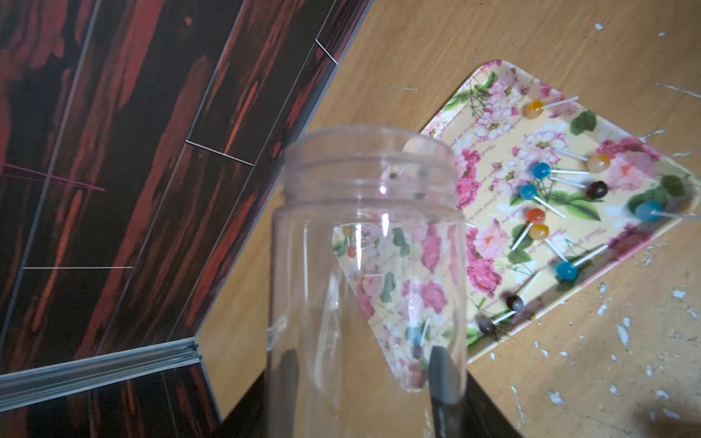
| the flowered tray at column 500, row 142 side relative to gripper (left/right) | Right. |
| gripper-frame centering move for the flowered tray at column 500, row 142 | 0.147 meters right, 0.042 meters up. |
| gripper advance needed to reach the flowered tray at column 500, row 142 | 0.201 meters. |
